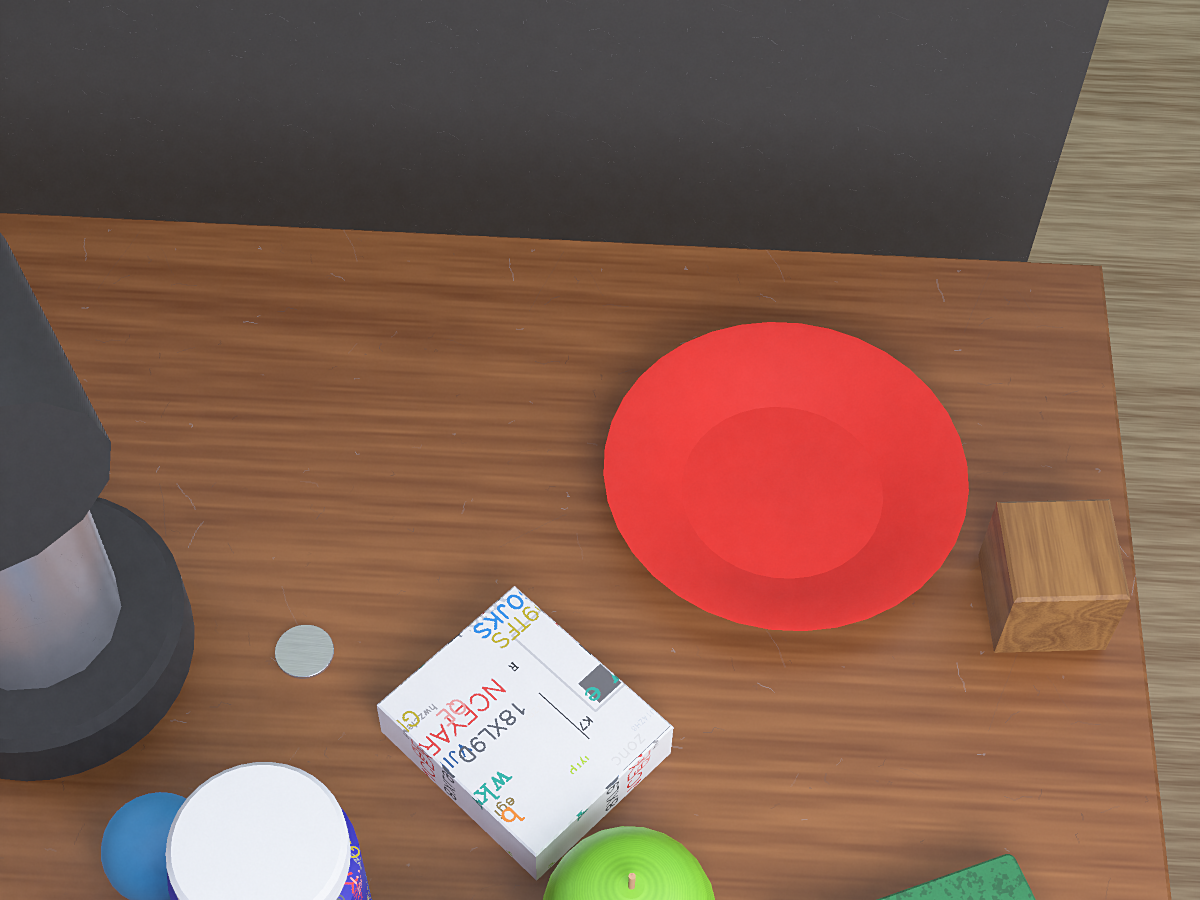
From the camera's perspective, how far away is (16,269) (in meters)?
0.685

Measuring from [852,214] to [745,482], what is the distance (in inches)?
13.04

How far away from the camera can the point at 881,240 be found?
1.178m

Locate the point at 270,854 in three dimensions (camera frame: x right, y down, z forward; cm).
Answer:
(-10.8, 13.2, 65.3)

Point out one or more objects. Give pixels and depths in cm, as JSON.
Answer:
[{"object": "plate", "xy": [786, 476], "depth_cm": 87.8}, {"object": "block", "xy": [1053, 576], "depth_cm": 80.3}]

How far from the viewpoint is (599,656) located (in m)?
0.834

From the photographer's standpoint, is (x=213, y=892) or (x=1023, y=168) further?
(x=1023, y=168)

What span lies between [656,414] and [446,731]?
0.593 feet

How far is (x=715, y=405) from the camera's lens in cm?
89.4

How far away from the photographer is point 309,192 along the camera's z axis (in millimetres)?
1167

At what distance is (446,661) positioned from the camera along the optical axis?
2.631 ft

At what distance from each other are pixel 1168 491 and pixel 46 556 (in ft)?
3.754

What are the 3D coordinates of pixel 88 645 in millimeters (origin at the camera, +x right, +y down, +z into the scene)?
(-200, 77, 781)

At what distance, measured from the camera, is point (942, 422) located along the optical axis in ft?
2.869

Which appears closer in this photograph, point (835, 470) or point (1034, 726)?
point (1034, 726)

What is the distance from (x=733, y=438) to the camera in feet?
2.916

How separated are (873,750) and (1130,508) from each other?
891mm

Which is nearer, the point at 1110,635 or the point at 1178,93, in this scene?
the point at 1110,635
